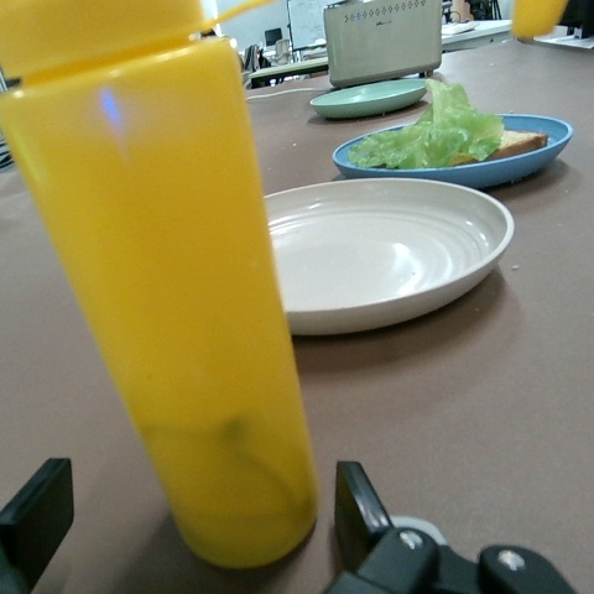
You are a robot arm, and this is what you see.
Which half of the photo, left or right, would you crop off to get rid of the lettuce leaf?
Answer:
right
Suppose the picture is reflected across a vertical line. Would the lettuce leaf then sit to the left or right of the yellow bottle seen at (x=125, y=123)?
Answer:
left
If a grayscale depth render shows close things white and distant things black, which would be blacker, the yellow bottle seen at (x=125, y=123) or the lettuce leaf?
Answer:
the lettuce leaf
